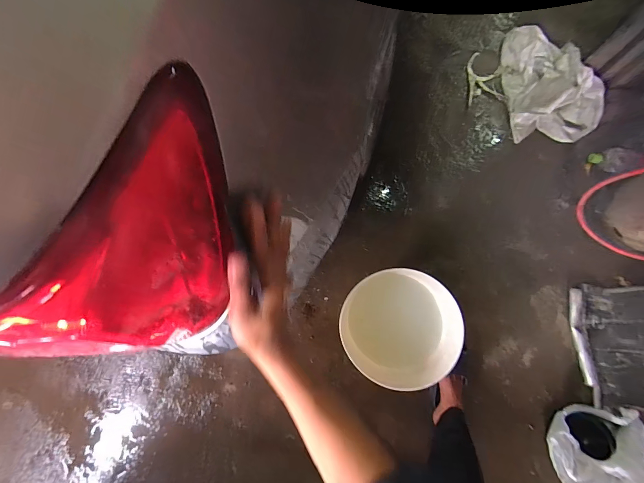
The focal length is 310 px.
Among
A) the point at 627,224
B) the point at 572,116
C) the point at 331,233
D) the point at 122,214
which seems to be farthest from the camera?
the point at 572,116

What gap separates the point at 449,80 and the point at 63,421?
188.5 centimetres

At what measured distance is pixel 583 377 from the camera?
98.4 centimetres

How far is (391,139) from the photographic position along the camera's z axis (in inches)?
45.85

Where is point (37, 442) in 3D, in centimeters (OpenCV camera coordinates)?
(-103.3, 73.0, 113.8)

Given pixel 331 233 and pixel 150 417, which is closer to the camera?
pixel 331 233

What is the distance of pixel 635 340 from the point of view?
0.976 m

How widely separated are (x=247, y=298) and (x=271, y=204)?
10.4cm

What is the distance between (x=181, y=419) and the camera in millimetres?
1127

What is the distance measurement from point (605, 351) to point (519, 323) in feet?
0.844

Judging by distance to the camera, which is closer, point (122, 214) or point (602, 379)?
point (122, 214)

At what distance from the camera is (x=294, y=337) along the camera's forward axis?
3.770ft

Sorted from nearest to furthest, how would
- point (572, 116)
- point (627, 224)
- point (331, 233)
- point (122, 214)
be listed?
point (122, 214) → point (331, 233) → point (627, 224) → point (572, 116)

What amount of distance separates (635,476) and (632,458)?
0.045m

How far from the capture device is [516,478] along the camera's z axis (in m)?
1.022

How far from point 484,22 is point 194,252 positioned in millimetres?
1357

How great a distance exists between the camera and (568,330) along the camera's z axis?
3.340 feet

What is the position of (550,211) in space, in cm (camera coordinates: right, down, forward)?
(79.7, -10.6, 109.1)

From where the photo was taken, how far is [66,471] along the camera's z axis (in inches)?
43.98

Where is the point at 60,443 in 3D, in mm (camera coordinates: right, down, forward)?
(-946, 731, 1133)

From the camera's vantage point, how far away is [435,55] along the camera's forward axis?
3.798 ft

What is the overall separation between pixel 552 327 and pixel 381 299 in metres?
0.568
